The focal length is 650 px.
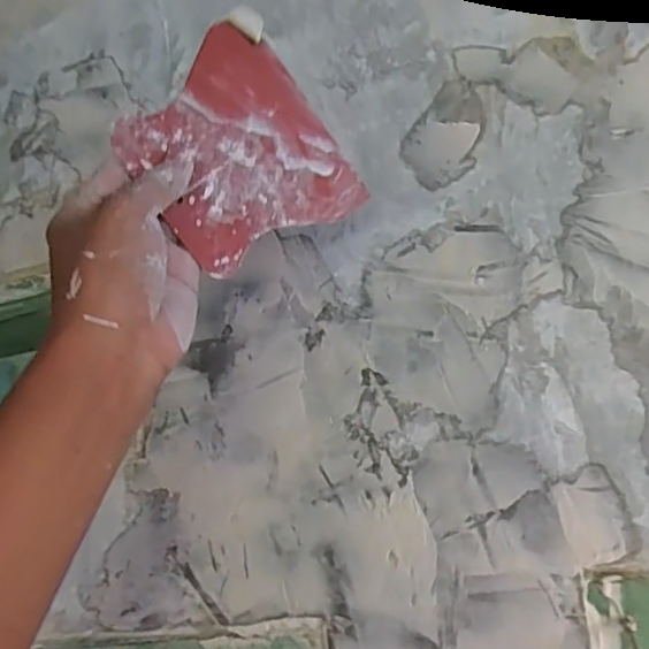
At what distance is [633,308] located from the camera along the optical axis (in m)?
0.38

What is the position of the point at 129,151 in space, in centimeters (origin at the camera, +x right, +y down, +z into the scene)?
(-10.0, -8.8, 33.1)

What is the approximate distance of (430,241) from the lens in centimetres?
41.9

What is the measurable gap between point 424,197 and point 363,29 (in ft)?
0.46

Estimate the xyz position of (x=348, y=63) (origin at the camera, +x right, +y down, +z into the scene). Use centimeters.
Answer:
(1.7, -18.6, 46.3)

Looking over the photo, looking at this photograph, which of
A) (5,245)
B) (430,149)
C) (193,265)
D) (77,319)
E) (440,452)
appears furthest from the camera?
(5,245)

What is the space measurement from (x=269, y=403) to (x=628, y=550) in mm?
227

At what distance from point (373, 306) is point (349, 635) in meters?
0.20

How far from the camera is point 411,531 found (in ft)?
1.26

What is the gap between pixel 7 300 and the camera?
1.700 ft

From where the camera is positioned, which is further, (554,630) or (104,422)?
(554,630)

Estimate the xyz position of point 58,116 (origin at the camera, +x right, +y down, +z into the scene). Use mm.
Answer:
(-224, -174, 543)

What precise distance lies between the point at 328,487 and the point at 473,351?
123 millimetres

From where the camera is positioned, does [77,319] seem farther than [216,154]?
No

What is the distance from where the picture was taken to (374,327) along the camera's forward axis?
41.8 cm

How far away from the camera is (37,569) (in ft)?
0.88

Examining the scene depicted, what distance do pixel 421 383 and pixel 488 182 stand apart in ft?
0.45

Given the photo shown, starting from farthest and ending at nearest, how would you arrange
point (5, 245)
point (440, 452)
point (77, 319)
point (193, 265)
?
point (5, 245) > point (440, 452) > point (193, 265) > point (77, 319)

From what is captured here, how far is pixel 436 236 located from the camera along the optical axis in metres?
0.42

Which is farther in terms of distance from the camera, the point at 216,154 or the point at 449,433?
the point at 449,433

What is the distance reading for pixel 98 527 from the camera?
439mm

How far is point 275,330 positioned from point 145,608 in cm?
19.9

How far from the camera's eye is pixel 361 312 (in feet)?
1.39
